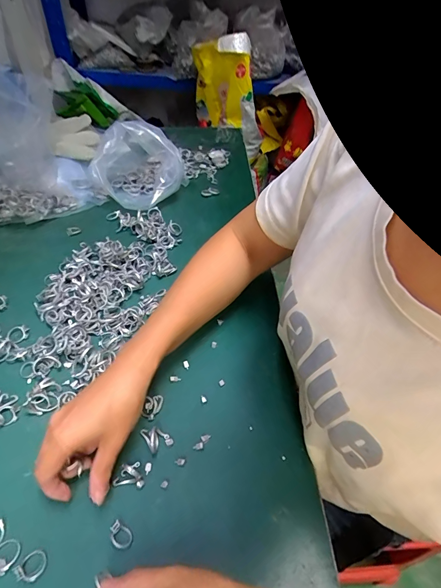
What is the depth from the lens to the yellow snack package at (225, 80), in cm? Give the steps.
Edge pixels: (229, 34), (233, 128)
Real span across the view ≈ 41.6 cm
Span in the image = √((233 − 229)² + (128 − 34)²) = 94 px
Focal length ≈ 340 px
Depth = focal length × real span ÷ span in the image = 340 × 41.6 ÷ 94 = 150.5 cm
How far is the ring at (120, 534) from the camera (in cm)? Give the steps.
Edge pixels: (119, 519), (119, 550)
Real span across the view ≈ 2.6 cm
Span in the image = 550 − 519 = 31 px
Depth = focal length × real span ÷ span in the image = 340 × 2.6 ÷ 31 = 28.5 cm
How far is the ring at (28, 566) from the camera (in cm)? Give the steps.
Edge pixels: (18, 581), (45, 553)
Real span across the view ≈ 3.3 cm
Span in the image = √((45 − 18)² + (581 − 553)²) = 39 px
Depth = focal length × real span ÷ span in the image = 340 × 3.3 ÷ 39 = 28.8 cm
